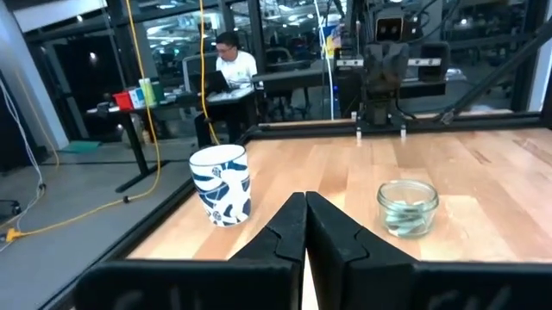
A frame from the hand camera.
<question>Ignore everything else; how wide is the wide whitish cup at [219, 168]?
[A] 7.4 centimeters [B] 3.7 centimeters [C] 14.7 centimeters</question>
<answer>[A] 7.4 centimeters</answer>
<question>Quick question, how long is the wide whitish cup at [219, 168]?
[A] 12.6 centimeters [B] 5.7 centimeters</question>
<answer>[A] 12.6 centimeters</answer>
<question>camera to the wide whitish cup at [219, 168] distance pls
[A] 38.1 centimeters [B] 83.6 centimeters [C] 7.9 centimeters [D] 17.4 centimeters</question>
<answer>[A] 38.1 centimeters</answer>
